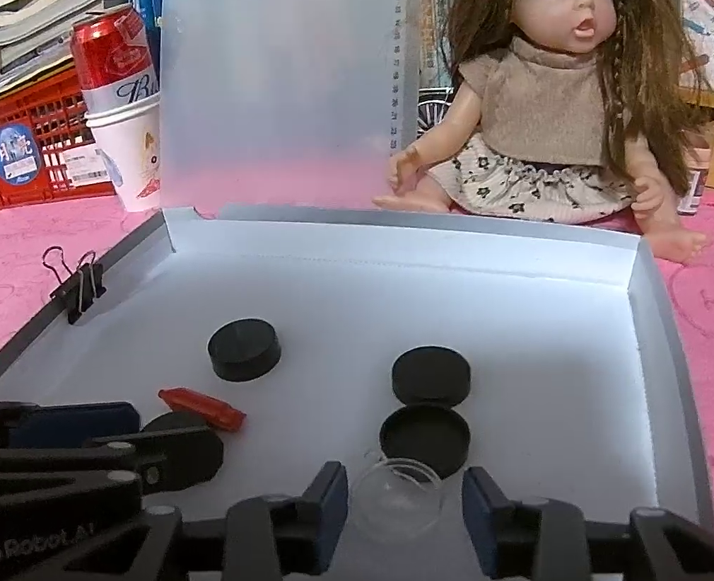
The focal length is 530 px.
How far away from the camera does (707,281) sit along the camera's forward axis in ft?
0.874

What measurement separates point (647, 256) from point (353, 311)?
152mm

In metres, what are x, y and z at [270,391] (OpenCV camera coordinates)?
(-0.038, 0.043, 0.223)

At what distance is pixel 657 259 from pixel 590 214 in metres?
0.055

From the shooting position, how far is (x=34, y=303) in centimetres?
32.8

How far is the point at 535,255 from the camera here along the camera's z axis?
27.0 centimetres

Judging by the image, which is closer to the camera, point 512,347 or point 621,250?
point 512,347

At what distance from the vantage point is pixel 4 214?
0.527 m

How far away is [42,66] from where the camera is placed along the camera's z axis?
419 mm

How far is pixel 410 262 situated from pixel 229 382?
4.75 inches

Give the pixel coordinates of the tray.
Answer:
(650, 294)

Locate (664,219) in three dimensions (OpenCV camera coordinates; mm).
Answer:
(189, -49, 286)

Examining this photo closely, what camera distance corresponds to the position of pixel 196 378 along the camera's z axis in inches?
9.25

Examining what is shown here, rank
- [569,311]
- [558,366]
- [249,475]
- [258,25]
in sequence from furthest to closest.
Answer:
[258,25] > [569,311] > [558,366] > [249,475]

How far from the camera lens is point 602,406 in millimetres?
194

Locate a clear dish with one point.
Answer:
(395, 497)

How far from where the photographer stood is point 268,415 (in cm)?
21.1

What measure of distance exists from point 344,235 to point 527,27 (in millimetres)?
175

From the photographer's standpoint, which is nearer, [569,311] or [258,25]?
[569,311]
